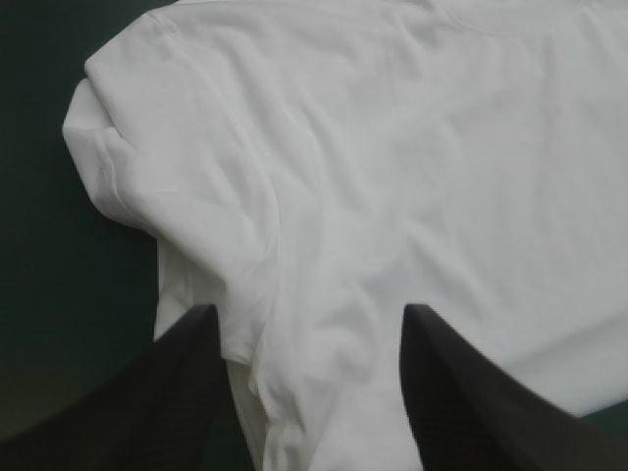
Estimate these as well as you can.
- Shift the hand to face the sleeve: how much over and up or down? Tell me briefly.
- That's 7.5 cm to the left and 0.3 cm up.
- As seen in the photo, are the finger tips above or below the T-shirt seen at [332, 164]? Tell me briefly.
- In the photo, the finger tips are below the T-shirt seen at [332, 164].
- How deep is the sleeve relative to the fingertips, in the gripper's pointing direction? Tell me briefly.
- It's 15.0 cm.
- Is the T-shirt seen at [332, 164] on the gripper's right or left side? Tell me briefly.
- Right, no doubt.
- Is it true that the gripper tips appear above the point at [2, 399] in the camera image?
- Yes.
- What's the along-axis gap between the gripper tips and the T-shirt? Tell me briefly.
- Approx. 17.7 cm.
